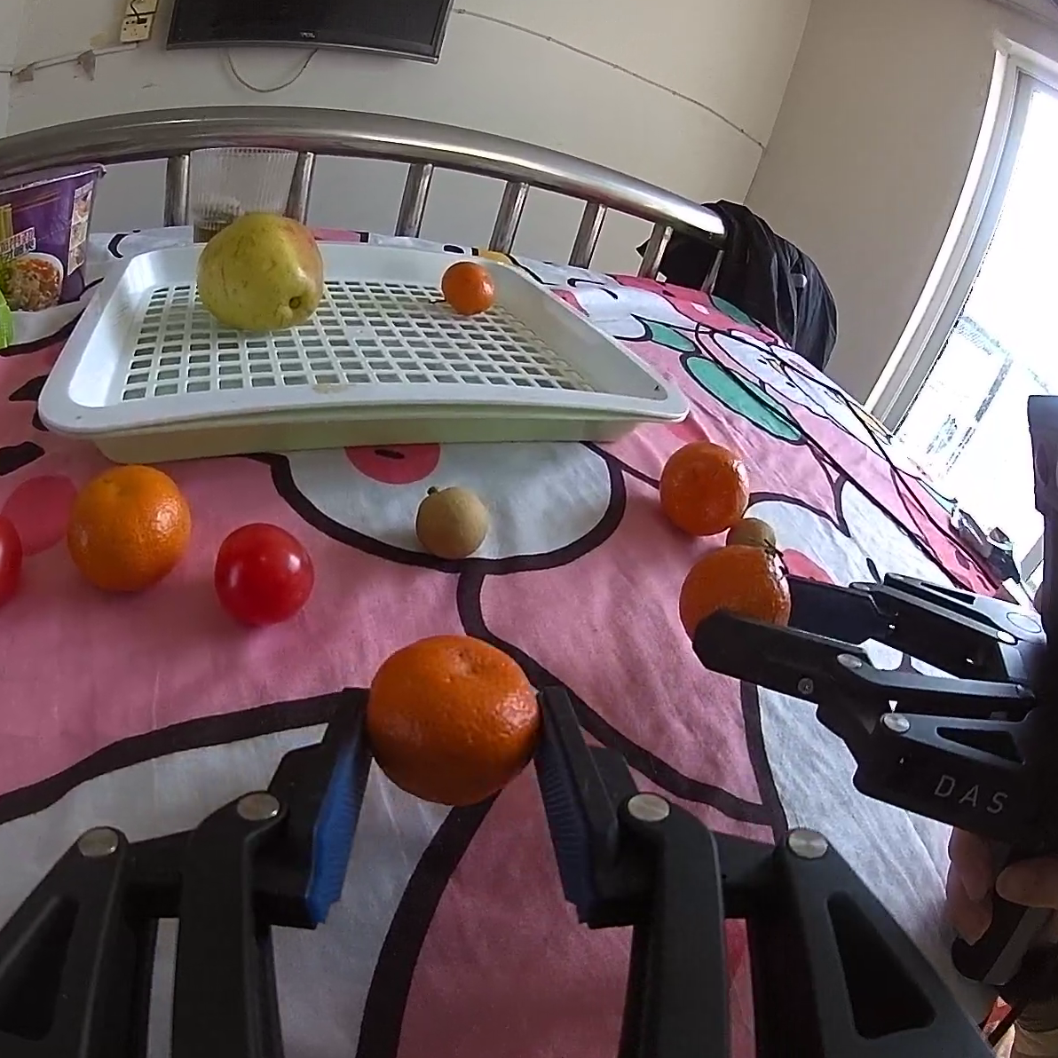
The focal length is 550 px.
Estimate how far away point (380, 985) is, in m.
0.095
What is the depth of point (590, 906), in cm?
6.4
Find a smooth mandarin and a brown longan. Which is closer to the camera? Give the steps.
Smooth mandarin: pixel (453, 717), depth ≈ 10.0 cm
Brown longan: pixel (451, 523), depth ≈ 18.4 cm
Comparison: 10.0 < 18.4
Closer: smooth mandarin
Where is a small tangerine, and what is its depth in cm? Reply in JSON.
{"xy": [469, 288], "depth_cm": 33.2}
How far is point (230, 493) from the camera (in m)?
0.195
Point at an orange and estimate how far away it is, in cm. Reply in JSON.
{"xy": [129, 528], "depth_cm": 13.8}
